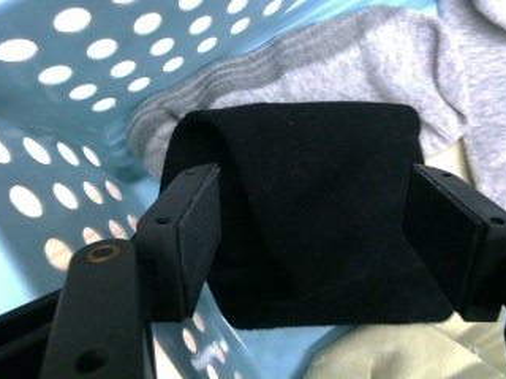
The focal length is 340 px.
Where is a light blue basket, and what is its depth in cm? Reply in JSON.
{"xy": [62, 60], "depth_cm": 9.5}
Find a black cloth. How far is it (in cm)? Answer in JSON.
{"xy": [318, 266], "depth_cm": 10.4}
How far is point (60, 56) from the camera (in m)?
0.093
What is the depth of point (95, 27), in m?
0.091
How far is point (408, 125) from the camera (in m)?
0.134
